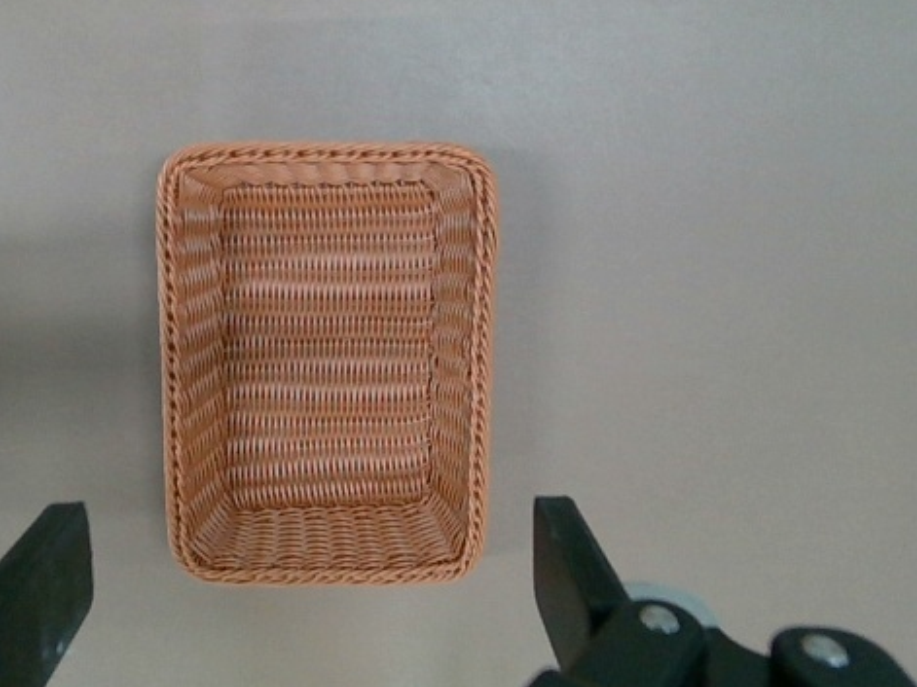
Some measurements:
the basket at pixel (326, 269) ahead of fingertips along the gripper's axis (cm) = 44.0
